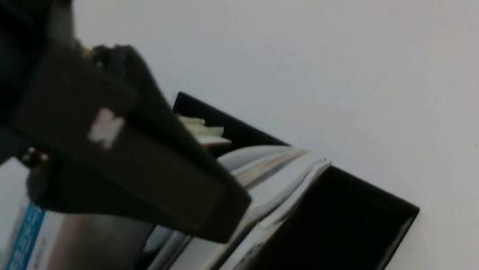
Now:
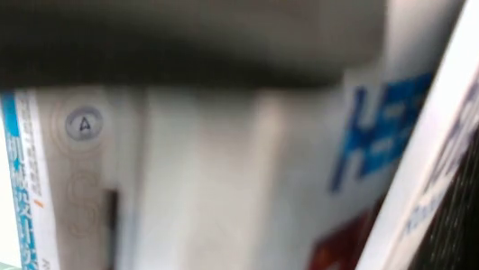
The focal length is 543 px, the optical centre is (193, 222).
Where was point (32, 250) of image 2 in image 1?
[32, 229]
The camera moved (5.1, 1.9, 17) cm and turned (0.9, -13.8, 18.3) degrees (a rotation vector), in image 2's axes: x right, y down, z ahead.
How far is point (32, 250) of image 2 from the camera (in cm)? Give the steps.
Match in image 1: (32, 229)
Lens distortion: small
Without the rotation = (32, 229) rotated by (-0.9, 13.8, -18.3) degrees = (176, 265)
Disparity in x = 176 - 32 = 144 px
Pixels from centre = 176 - 193 = -17 px
Depth = (focal length * move right - pixels from centre * move ahead) / disparity = (543 * 5.1 - (-17) * 17) / 144 = (2769.3 - (-289)) / 144 = 3058.3 / 144 = 21.2 cm
